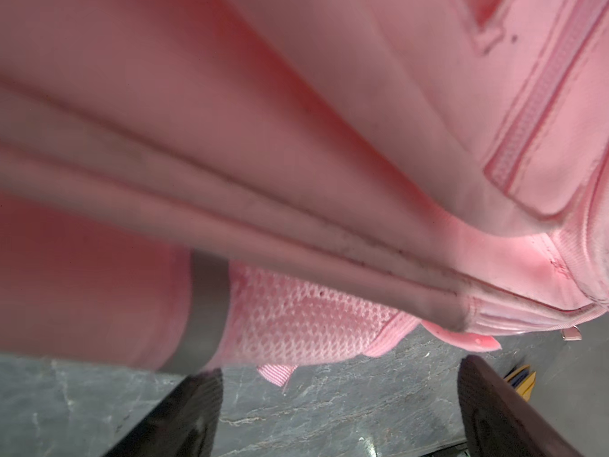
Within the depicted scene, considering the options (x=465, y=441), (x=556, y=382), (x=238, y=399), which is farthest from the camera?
(x=556, y=382)

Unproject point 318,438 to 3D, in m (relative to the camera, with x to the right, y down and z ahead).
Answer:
(0.013, 0.147, 0.239)

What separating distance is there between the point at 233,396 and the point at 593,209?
17.9 centimetres

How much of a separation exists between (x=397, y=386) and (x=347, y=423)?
53 millimetres

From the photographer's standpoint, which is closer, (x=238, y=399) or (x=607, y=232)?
(x=607, y=232)

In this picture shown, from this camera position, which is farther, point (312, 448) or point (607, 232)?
point (312, 448)

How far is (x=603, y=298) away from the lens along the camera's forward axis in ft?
0.406

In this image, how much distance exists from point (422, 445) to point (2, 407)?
0.412 m

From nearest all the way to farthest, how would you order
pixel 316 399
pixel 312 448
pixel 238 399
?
pixel 238 399, pixel 316 399, pixel 312 448

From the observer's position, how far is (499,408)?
0.068 m

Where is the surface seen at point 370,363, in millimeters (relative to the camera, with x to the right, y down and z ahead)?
(50, 92, 225)

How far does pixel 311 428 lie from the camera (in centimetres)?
22.7

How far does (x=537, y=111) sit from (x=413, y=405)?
31.7cm

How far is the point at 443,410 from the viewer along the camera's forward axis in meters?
0.366

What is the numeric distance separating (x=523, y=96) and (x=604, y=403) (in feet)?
2.787

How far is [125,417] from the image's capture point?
0.476ft

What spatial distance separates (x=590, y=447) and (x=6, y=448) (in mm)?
886

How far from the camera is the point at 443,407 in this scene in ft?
1.169

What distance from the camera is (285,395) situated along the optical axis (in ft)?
0.632

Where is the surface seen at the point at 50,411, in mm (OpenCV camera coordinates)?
(-92, 62, 128)

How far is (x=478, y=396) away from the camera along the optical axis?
3.06 inches

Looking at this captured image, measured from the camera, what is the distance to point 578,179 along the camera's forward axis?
0.080 meters
